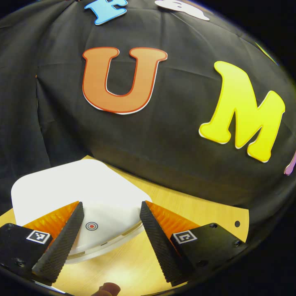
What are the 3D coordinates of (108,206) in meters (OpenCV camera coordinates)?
(-0.052, 0.094, 0.162)

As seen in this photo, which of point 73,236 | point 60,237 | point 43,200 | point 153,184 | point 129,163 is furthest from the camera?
point 153,184

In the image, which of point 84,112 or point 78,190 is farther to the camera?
point 84,112

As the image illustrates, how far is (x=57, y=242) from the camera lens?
5.1cm

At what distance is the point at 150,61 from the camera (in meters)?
0.332

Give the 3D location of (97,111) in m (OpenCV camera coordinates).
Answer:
(-0.178, -0.153, 0.435)

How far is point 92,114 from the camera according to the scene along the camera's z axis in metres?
0.444

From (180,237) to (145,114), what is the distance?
387 mm

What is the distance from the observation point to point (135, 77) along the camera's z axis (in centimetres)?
36.3

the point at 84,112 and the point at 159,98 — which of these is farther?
the point at 84,112

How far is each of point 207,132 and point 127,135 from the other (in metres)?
0.267

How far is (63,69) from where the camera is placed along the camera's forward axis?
1.221 ft

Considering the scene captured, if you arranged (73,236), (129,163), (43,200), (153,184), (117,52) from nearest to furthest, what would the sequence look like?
(73,236) < (43,200) < (117,52) < (129,163) < (153,184)

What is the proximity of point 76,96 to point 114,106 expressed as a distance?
175 mm

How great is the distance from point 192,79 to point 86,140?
19.30 inches

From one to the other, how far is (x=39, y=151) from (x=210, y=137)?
853 millimetres

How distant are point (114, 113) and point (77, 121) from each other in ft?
0.600

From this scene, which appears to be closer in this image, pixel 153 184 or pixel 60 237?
pixel 60 237

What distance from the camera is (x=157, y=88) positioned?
0.366 m

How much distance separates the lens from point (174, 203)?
536 millimetres

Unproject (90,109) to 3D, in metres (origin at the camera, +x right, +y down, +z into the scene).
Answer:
(-0.206, -0.166, 0.437)

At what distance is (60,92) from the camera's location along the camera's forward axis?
41.7cm

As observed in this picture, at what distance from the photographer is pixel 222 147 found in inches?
15.30
